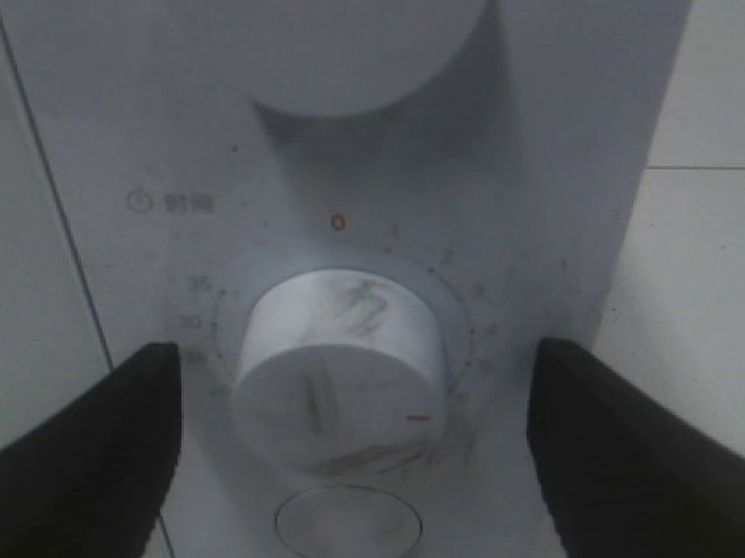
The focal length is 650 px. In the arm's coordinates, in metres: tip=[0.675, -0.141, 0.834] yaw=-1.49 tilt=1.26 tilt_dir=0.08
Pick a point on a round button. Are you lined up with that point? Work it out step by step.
Round button: at (350, 527)
Where the gripper would land, going straight down: (356, 387)
Offset right in the picture ~ 0.000 m
Offset up in the picture ~ 0.003 m
Picture right, in the arm's axes = (cos(yaw), sin(yaw)) = (cos(-1.49), sin(-1.49)) = (0.081, -0.997)
Picture up, in the arm's axes = (-sin(yaw), cos(yaw)) = (0.997, 0.081)
Move = offset right * picture right + offset up * picture up = 0.000 * (0.081, -0.997) + 0.003 * (0.997, 0.081) = (0.003, 0.000) m
New position = tip + move = (0.675, -0.141) + (0.003, 0.000) = (0.678, -0.141) m
Distance to move = sqrt(0.003**2 + 0.000**2) = 0.003 m
Lined up (within 0.02 m)? 0.003 < 0.02, so yes
